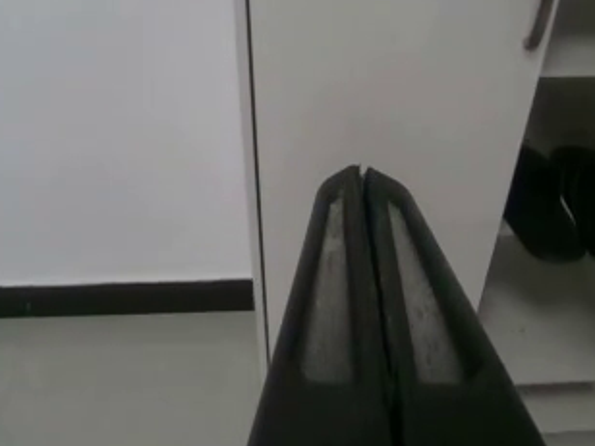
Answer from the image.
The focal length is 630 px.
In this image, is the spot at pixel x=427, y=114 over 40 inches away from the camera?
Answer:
Nope.
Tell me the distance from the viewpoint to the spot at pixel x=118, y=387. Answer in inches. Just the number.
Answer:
38.6
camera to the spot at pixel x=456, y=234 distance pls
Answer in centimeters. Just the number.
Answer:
63.9
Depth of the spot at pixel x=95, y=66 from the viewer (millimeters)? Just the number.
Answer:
797
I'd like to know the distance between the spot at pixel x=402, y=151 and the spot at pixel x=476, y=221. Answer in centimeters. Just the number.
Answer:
12.4
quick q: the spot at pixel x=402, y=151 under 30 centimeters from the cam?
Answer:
Nope.
